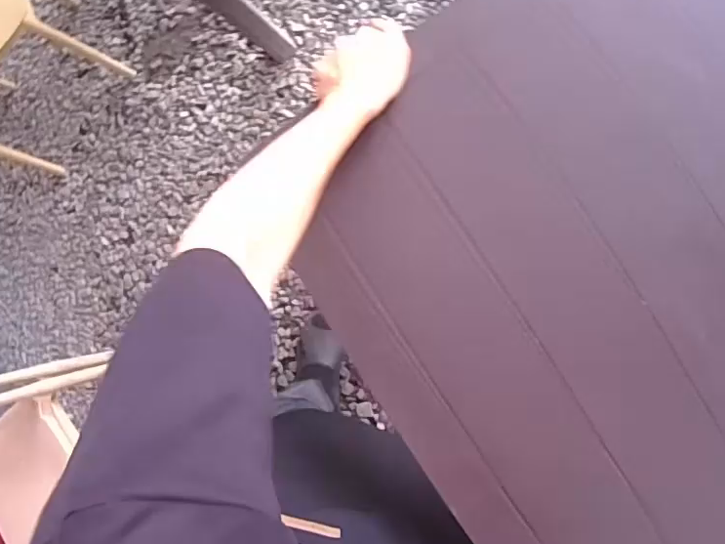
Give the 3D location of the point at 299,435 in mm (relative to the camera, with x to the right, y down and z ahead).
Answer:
(-79, 207, 736)

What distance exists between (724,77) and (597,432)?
346mm

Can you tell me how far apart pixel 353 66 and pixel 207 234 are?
0.247m

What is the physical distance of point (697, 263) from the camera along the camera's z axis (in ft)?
1.555

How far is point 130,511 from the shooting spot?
6.22 inches

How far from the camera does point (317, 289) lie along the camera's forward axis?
57.3 centimetres

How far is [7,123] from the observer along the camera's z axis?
5.500 feet

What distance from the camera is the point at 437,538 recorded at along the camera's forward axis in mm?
691

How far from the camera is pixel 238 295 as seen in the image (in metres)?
0.318

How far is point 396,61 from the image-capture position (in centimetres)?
52.8

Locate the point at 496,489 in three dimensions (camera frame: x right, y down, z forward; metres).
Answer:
(0.125, 0.204, 0.525)

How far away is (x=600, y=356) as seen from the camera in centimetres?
50.2

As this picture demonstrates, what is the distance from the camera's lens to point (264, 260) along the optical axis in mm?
365

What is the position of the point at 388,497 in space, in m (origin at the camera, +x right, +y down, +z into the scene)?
(0.032, 0.280, 0.707)
